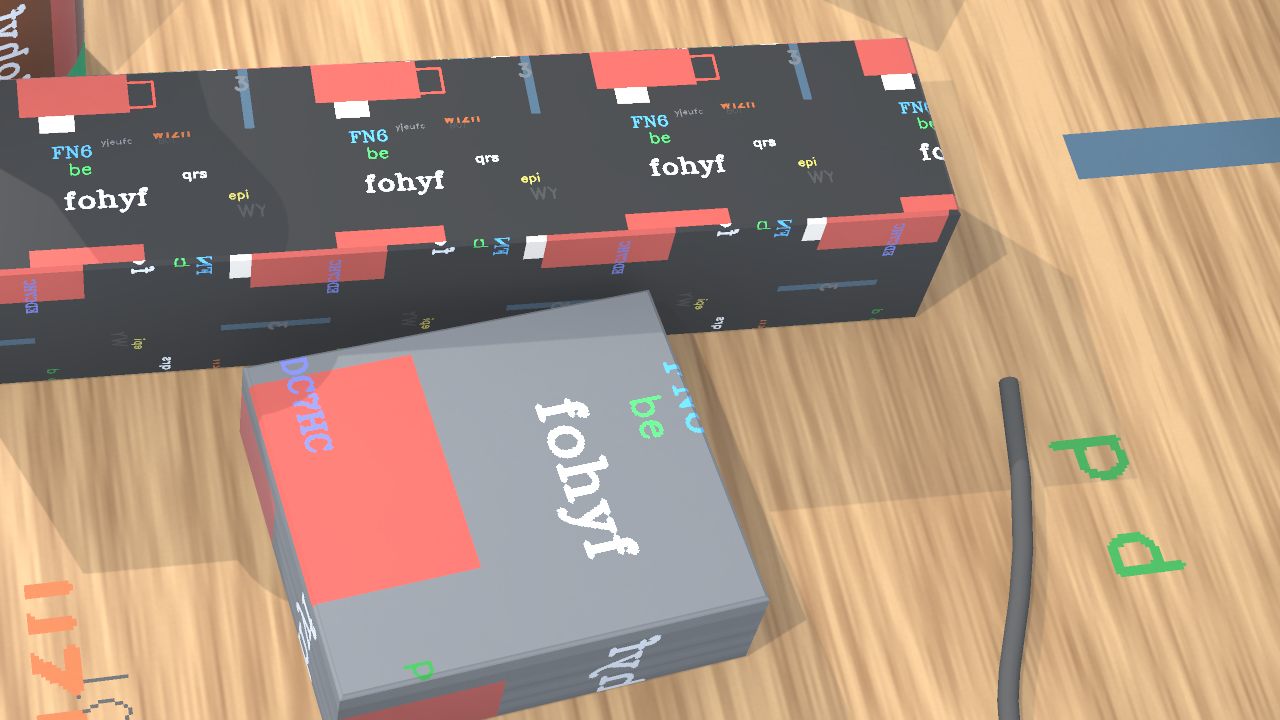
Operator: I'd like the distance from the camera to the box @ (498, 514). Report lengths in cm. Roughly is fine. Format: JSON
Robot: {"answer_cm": 46}
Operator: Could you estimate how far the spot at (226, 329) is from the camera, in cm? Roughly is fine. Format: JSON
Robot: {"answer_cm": 48}
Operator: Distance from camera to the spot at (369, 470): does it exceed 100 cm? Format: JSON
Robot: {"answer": false}
